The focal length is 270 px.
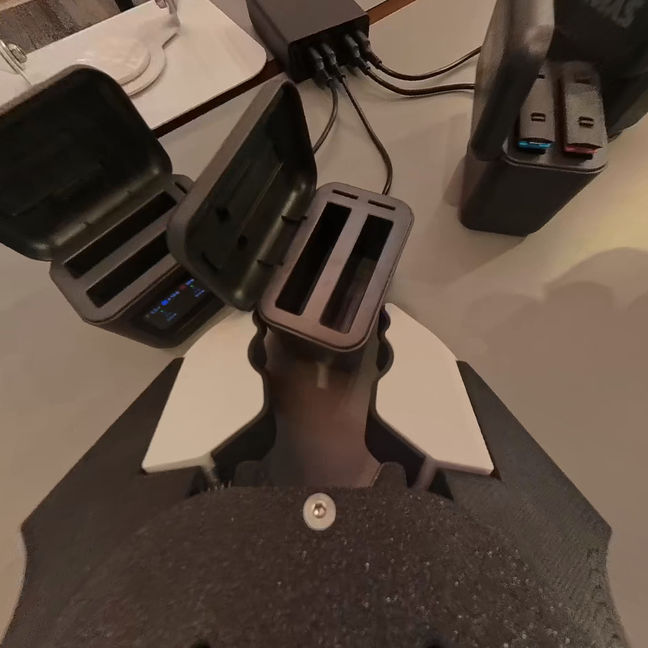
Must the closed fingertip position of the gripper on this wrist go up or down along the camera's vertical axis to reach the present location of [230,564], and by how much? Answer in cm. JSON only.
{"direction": "down", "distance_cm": 4.7}

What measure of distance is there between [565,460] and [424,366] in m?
0.104

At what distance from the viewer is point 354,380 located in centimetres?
14.6

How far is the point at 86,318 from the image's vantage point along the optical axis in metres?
0.111

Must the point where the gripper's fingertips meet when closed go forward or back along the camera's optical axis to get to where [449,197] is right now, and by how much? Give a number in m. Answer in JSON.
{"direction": "forward", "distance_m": 0.038}

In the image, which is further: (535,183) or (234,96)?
(234,96)

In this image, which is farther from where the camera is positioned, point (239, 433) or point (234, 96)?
point (234, 96)

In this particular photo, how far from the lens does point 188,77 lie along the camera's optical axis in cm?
22.9

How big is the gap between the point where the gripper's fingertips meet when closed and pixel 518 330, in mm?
110

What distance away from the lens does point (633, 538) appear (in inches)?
4.63

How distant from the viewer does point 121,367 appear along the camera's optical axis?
0.155m

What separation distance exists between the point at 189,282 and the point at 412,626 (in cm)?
13.4

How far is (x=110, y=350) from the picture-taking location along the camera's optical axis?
159 mm

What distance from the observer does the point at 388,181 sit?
0.584 ft

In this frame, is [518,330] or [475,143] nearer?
[475,143]

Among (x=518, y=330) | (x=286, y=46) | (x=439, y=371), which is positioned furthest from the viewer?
(x=286, y=46)

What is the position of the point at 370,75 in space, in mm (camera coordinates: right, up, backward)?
(35, 189, -207)

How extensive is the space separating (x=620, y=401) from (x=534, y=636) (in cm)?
15.4

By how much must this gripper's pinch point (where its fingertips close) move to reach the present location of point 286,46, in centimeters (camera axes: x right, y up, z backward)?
(-2.7, 19.8, -5.9)

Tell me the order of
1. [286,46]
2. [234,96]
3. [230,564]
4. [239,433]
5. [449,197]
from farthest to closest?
[234,96] > [286,46] > [449,197] > [239,433] > [230,564]

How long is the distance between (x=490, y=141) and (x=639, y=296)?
0.413 feet

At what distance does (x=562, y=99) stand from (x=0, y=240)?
0.258m

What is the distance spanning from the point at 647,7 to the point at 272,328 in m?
0.224

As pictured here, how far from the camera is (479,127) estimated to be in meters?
0.119

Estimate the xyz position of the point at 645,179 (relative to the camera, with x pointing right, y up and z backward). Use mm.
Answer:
(208, 94, -176)

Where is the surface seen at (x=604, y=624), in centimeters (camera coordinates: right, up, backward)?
(4.2, -4.5, -4.1)

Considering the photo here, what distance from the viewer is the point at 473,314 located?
0.507 feet
